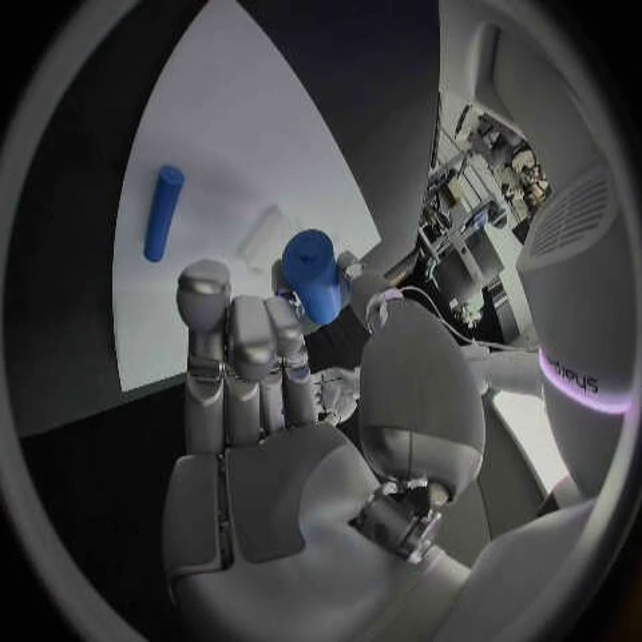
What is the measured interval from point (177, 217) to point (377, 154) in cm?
18.6

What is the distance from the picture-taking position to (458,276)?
104.2 cm

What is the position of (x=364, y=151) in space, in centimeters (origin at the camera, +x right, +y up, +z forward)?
(4.6, 12.8, 13.9)

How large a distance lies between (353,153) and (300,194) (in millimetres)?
59

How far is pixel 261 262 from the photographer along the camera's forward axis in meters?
0.193

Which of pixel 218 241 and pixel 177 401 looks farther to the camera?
pixel 177 401

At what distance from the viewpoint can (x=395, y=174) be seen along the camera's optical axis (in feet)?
0.624

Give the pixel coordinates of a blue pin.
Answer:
(161,213)

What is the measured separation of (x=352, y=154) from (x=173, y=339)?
10.81 inches

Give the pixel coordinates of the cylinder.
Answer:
(313, 272)

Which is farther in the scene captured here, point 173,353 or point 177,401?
point 177,401

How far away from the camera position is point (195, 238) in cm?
11.9

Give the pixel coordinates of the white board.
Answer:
[228, 121]

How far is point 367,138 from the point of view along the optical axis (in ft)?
0.416

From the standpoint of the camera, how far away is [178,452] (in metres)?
0.299

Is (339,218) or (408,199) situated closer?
(339,218)

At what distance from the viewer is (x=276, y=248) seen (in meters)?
0.186

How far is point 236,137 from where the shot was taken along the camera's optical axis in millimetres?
79

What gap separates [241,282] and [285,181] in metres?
0.110

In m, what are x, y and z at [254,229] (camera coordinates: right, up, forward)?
(-0.054, 0.065, 0.149)
